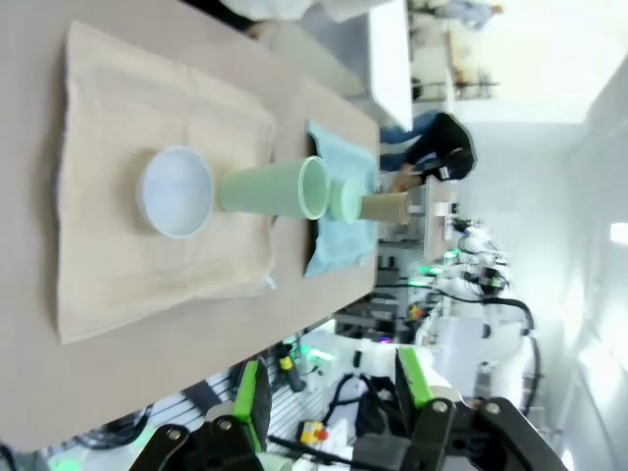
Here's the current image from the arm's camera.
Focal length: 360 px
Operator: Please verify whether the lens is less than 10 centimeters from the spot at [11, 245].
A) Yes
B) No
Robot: B)
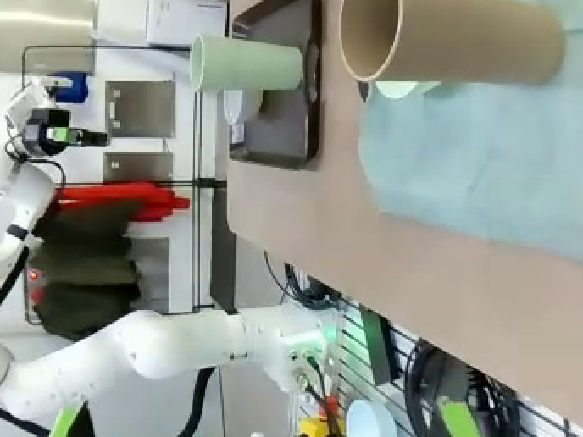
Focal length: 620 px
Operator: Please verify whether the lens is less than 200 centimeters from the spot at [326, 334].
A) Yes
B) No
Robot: A)
